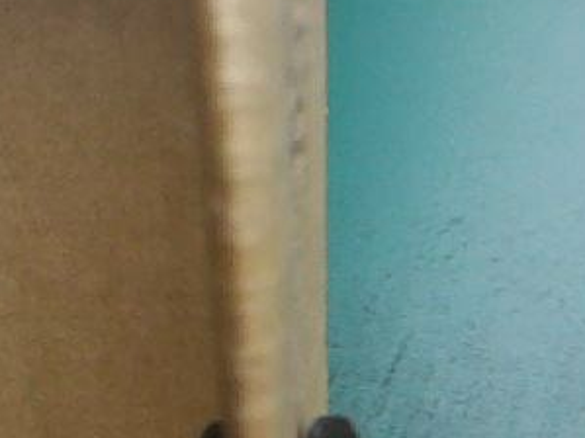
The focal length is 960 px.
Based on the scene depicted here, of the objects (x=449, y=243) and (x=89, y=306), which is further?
(x=449, y=243)

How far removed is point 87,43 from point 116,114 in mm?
11

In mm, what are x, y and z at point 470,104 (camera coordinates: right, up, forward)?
(99, 64, 544)

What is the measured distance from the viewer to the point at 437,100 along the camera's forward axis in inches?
21.60

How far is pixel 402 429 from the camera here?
46.5cm

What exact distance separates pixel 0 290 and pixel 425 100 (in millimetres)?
421

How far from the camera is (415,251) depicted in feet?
1.666

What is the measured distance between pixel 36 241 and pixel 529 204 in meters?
0.395

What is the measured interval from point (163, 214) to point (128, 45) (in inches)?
1.02

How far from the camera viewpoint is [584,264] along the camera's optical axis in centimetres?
49.2

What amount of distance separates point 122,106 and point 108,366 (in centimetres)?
4.2

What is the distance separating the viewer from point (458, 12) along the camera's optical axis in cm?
57.4

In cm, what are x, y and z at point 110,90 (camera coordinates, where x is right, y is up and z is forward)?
(-2.8, 1.9, 14.6)

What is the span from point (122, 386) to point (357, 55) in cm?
43.7

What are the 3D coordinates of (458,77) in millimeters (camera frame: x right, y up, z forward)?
(94, 80, 554)

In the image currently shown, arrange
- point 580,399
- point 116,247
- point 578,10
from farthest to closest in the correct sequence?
point 578,10 > point 580,399 > point 116,247

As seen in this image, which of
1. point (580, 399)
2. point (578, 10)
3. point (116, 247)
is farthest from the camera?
point (578, 10)

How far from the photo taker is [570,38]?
1.824 ft

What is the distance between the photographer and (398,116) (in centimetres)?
54.7

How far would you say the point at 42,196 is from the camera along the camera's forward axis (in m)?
0.151

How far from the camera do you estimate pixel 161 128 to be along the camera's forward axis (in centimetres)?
14.7

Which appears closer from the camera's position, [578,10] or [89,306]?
[89,306]
